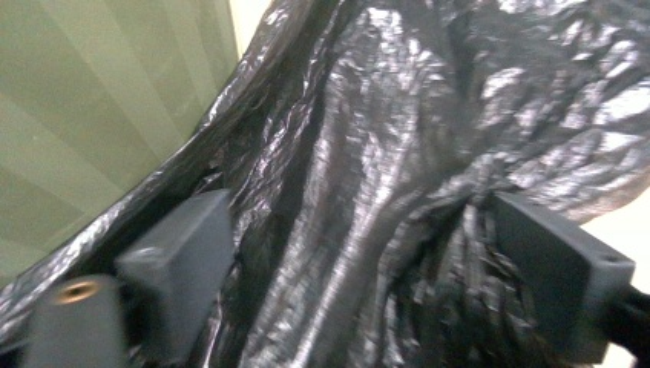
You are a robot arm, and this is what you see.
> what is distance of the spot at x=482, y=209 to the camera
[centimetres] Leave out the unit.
8.8
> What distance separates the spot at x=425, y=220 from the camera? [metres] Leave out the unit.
0.088
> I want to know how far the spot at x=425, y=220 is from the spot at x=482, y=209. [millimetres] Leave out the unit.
15
